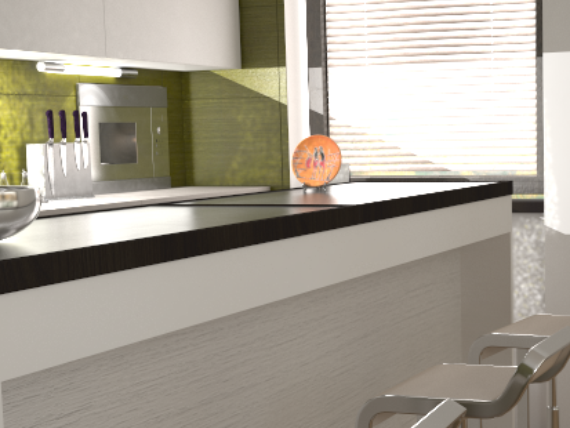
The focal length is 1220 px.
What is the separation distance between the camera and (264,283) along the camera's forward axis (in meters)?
2.85

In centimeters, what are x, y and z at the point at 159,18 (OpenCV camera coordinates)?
(-51, -80, 519)

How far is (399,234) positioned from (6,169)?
1.90 meters

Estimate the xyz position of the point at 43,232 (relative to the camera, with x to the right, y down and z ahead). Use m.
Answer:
(-0.51, 0.04, 2.69)

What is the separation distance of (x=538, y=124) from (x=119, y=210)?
2.52m

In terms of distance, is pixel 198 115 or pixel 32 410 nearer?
pixel 32 410

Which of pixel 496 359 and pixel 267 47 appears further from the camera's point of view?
pixel 267 47

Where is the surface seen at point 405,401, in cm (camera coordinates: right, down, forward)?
(27, 42, 271)

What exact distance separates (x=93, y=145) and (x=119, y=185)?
0.25 meters

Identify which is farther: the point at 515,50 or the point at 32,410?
the point at 515,50

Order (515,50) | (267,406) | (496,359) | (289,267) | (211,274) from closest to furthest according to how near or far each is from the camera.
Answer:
(211,274) → (289,267) → (267,406) → (496,359) → (515,50)

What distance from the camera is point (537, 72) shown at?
5334mm

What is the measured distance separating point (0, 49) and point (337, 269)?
5.63ft

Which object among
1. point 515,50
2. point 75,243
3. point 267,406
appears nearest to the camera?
point 75,243

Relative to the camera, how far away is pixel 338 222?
3.20 meters

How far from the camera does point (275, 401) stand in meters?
3.34

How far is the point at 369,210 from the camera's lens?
3.38 m

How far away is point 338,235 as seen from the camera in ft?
10.5

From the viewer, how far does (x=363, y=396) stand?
387cm

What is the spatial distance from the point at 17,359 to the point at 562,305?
11.2ft

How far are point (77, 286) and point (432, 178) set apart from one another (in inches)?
139

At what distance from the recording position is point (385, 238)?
11.5ft

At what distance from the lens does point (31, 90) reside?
4998 mm
